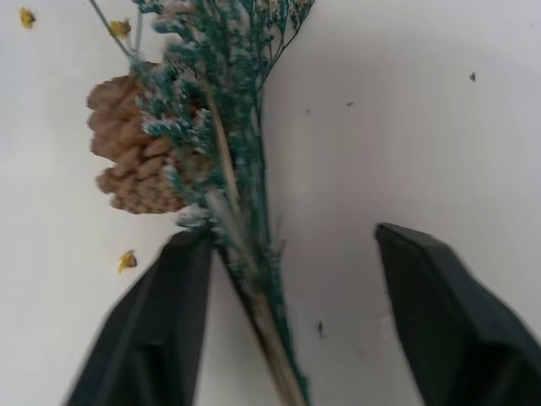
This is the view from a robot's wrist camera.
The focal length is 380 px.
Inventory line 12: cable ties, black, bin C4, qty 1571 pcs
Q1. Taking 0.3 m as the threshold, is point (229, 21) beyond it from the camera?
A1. nope

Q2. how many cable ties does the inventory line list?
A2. The line lists 1571 pcs of cable ties.

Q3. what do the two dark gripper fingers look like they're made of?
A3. Black plastic or rubber

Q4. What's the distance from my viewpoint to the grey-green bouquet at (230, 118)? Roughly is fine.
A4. About 0.10 m.

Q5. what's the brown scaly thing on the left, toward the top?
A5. It's a pine cone.

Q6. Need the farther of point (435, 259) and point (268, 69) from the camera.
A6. My answer is point (268, 69).

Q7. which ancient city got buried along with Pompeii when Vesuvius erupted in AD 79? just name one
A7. Herculaneum was also buried in that eruption.

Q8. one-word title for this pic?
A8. Botanicals

